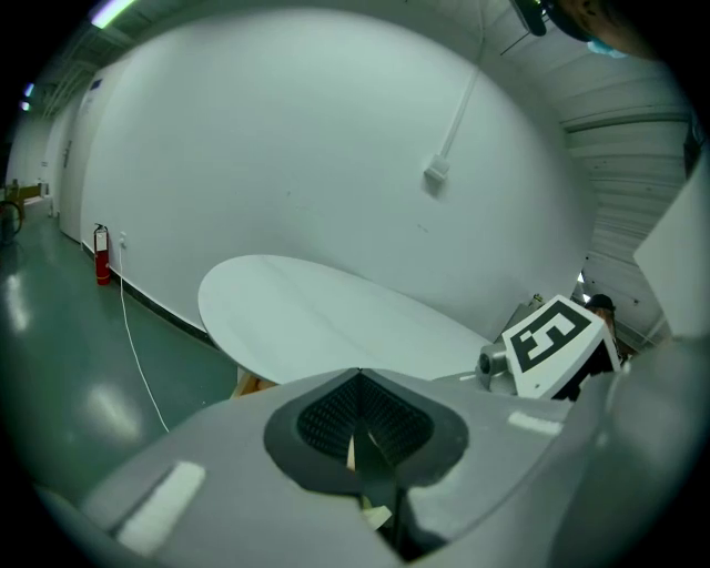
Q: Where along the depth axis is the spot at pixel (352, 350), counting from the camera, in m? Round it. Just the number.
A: 0.27
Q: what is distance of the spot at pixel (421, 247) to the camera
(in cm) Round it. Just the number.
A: 72
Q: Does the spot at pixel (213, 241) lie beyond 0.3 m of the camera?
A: Yes
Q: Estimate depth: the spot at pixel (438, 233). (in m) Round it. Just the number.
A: 0.71
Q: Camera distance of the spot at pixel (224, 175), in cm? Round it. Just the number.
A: 53
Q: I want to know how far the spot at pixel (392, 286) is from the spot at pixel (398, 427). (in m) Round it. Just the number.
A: 0.72
